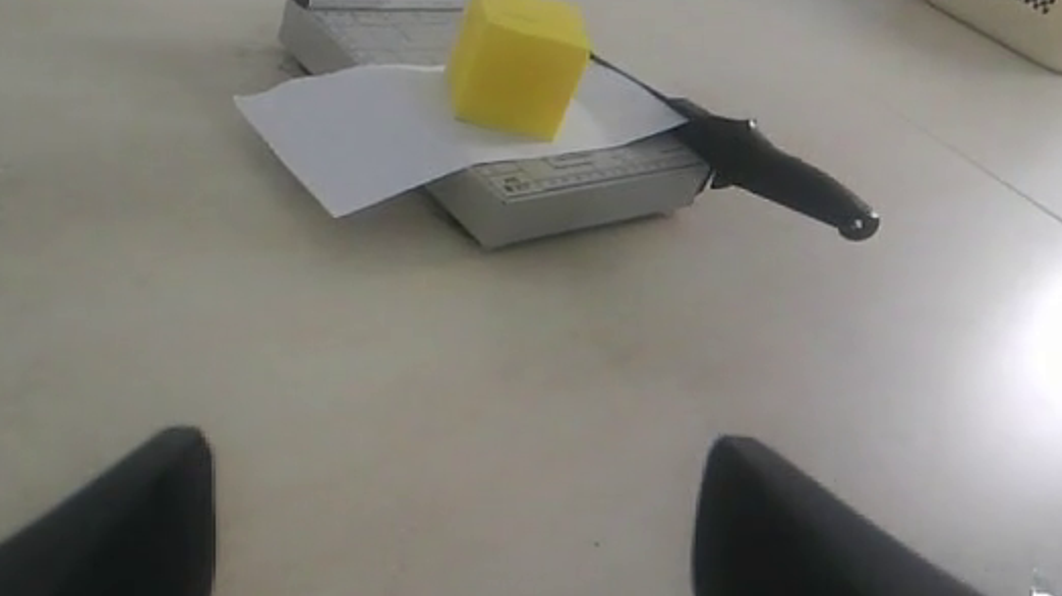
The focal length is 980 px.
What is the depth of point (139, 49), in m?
0.57
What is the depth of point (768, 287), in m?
0.58
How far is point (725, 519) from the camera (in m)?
0.11
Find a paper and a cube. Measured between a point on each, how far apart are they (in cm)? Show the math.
Paper: pixel (365, 135), depth ≈ 52.0 cm
Cube: pixel (519, 60), depth ≈ 53.2 cm
Gap in the image plane ≈ 9.3 cm
Depth gap = 53.2 - 52.0 = 1.2 cm
Straight-line distance = √(gap in the image plane² + depth gap²) = √(9.3² + 1.2²) = 9.4 cm
